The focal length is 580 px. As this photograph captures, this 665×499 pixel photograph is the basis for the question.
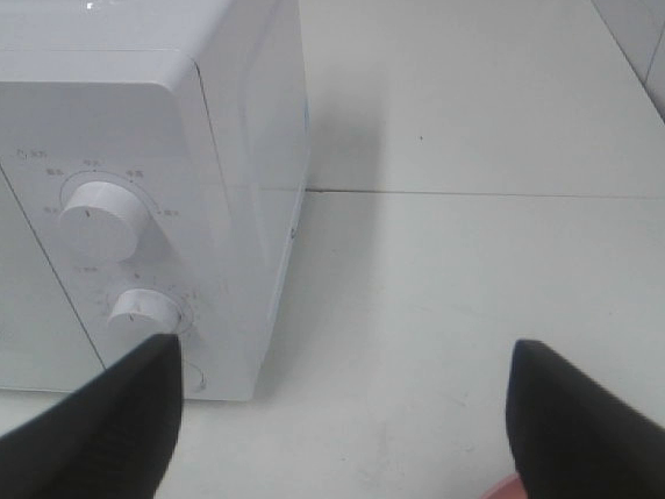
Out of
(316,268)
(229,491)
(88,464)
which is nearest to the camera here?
(88,464)

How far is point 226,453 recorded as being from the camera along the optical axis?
1.275 feet

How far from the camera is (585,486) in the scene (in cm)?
9.2

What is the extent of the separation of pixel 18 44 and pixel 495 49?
65.6 centimetres

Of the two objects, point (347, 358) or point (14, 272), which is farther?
point (347, 358)

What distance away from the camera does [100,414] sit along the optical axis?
84 millimetres

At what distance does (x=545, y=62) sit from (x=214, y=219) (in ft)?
2.004

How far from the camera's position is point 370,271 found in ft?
1.635

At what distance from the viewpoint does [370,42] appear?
82.0cm

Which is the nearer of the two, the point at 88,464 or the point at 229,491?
the point at 88,464

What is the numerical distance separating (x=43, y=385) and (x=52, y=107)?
0.758 ft

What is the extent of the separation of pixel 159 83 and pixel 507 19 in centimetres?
75.0

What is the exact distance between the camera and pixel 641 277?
47.9 centimetres

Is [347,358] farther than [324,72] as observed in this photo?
No

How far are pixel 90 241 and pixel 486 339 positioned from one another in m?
0.291

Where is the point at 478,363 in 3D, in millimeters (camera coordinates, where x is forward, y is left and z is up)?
(426, -107, -83)

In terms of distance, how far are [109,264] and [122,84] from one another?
0.111 metres

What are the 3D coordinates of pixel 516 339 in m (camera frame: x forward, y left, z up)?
(0.440, -0.139, -0.068)

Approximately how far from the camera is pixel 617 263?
0.492 m

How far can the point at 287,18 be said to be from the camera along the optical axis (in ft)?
1.539

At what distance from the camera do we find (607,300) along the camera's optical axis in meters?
0.462

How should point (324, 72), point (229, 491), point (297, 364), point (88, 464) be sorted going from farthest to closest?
point (324, 72) → point (297, 364) → point (229, 491) → point (88, 464)

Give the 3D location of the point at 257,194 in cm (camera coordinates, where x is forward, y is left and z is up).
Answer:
(38.6, 5.0, 3.6)
